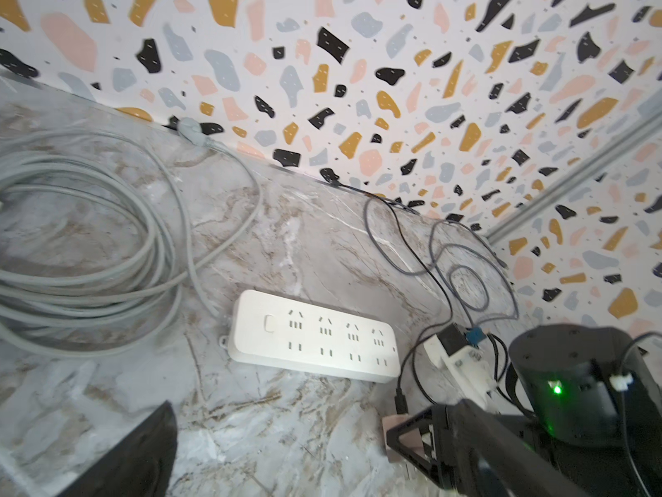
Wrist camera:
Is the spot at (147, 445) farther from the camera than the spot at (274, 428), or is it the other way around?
The spot at (274, 428).

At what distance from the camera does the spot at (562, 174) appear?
About 0.723 meters.

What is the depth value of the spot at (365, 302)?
About 0.456 meters.

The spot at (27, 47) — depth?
About 0.332 meters.

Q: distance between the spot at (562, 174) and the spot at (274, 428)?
About 0.836 meters.

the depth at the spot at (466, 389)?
About 0.324 meters.

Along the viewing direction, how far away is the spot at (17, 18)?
About 0.311 meters.

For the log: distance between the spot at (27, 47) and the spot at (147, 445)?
About 0.507 meters.

